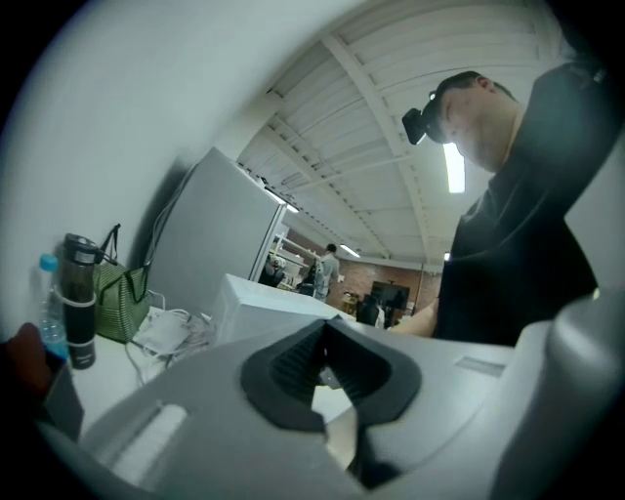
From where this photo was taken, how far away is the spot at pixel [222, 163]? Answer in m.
~0.573 metres
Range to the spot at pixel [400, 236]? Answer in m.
~3.585 metres
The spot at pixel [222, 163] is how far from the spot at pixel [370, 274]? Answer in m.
~4.409 metres
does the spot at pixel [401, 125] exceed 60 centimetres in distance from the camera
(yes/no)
Yes
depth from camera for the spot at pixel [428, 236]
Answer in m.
~3.081 metres
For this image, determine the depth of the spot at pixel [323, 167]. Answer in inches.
~92.1 inches
